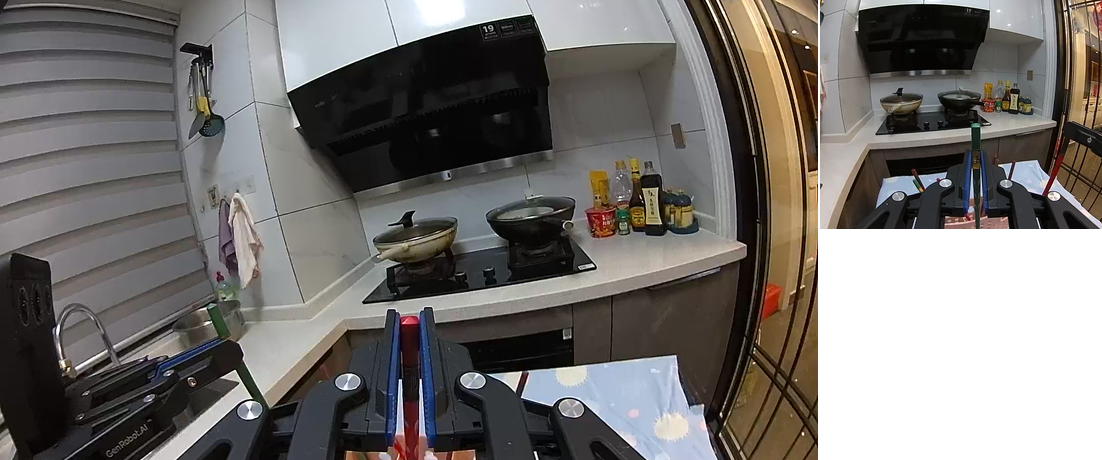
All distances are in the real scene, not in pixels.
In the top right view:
The Euclidean distance from the spot at 984,49 to the spot at 1026,35 measures 45.2 centimetres.
The Euclidean distance from the spot at 1010,154 to the spot at 1013,5 measures 113.1 centimetres.
The Euclidean distance from the spot at 1005,194 to the spot at 885,121 measures 115.3 centimetres.
